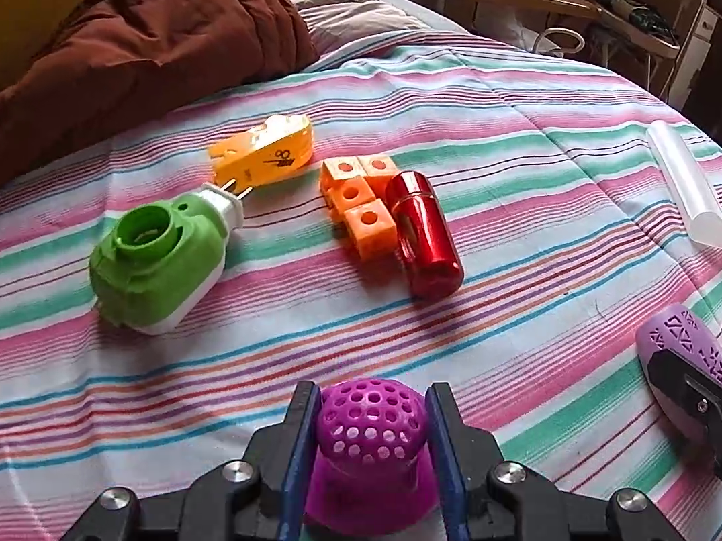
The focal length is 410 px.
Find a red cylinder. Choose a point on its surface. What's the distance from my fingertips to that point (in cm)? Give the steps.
Where the fingertips would meet: at (369, 392), depth: about 13.1 cm
Red cylinder: at (428, 250), depth: about 18.4 cm
Ahead = object depth - fingertip depth = 18.4 - 13.1 = 5.3 cm
Right of the fingertips: about 2.6 cm
Down from the fingertips: about -5.0 cm
Total distance = sqrt(ahead^2 + right^2 + down^2) = sqrt(5.3^2 + 2.6^2 + (-5.0)^2) = 7.7 cm
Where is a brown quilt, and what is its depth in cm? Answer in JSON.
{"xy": [197, 17], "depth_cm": 27.5}
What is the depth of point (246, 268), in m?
0.19
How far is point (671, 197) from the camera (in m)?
0.27
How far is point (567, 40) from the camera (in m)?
0.77
